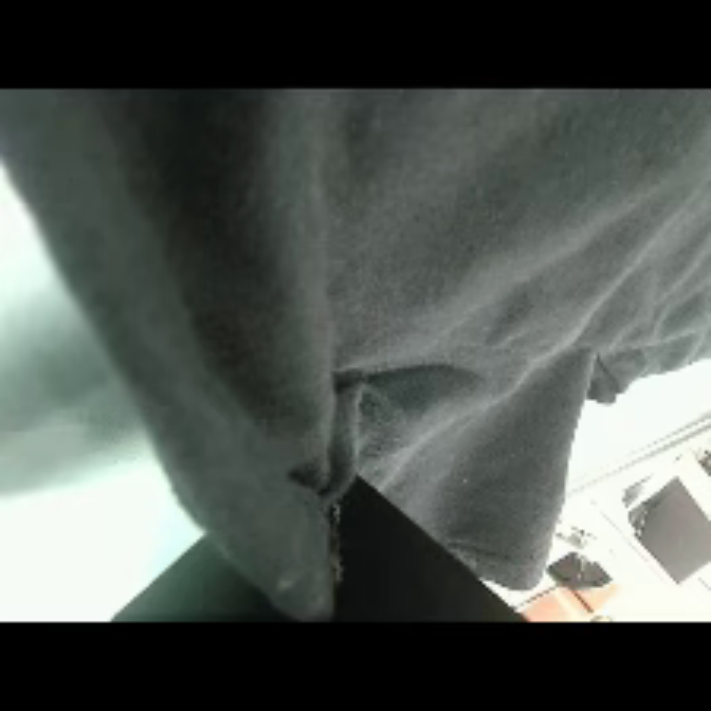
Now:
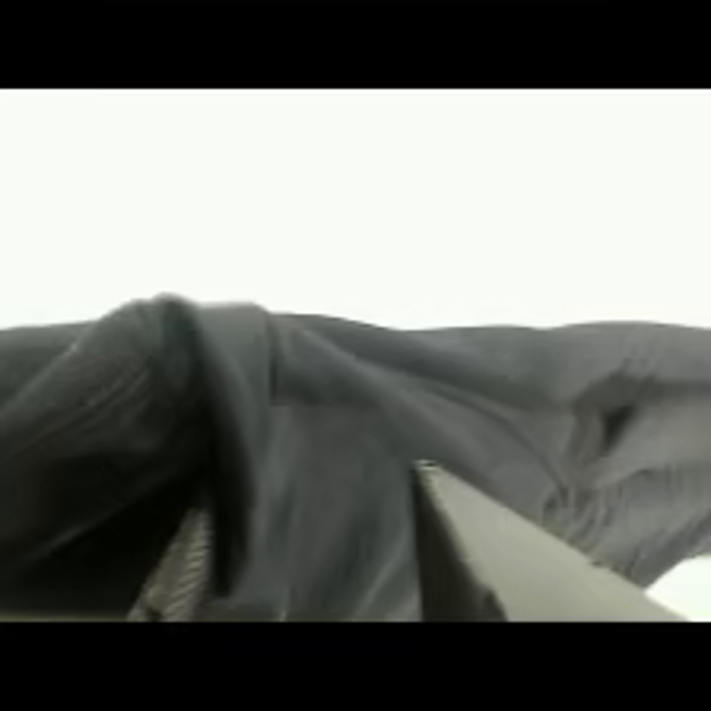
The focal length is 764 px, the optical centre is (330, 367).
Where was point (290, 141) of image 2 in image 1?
out of view
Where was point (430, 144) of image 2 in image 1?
out of view
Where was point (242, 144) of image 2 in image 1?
out of view
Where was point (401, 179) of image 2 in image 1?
out of view
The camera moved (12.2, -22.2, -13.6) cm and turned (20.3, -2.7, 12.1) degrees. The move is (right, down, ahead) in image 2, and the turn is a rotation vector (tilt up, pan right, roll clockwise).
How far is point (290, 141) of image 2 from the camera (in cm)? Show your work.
Same point in image 1: out of view, so can't triangulate
Depth ≈ 18.6 cm
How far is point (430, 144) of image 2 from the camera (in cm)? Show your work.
Same point in image 1: out of view, so can't triangulate
Depth ≈ 21.6 cm
